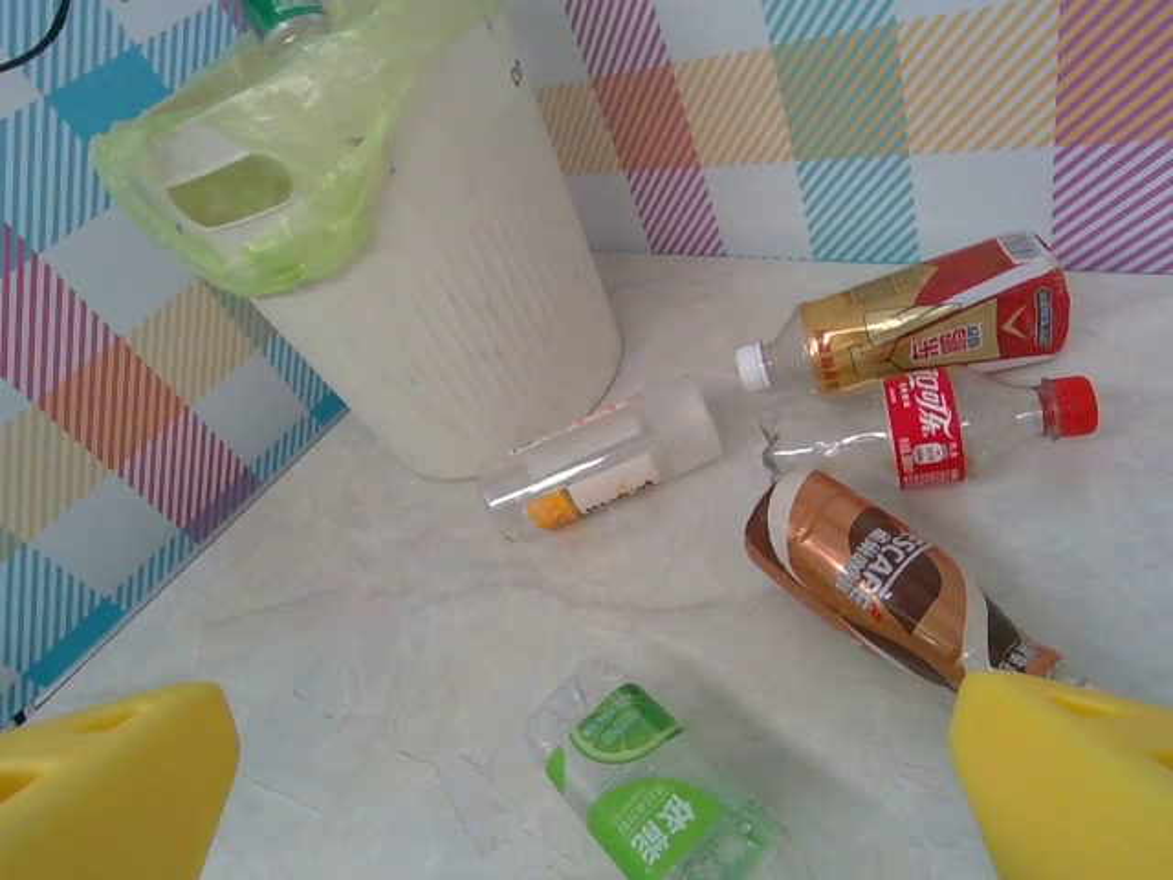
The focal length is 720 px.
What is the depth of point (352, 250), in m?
0.404
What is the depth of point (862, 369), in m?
0.426
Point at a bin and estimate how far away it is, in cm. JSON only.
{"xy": [440, 274], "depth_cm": 43.5}
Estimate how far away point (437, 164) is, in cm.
39.9
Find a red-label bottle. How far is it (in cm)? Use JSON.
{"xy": [937, 431], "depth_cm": 35.3}
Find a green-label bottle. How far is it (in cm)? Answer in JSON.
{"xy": [660, 805], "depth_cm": 27.3}
